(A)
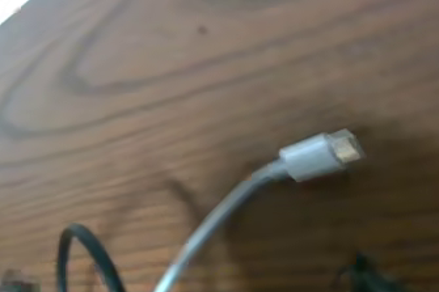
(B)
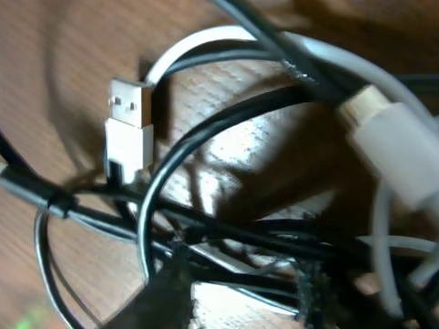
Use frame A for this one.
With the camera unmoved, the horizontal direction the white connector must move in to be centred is left.
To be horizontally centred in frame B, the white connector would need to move right.
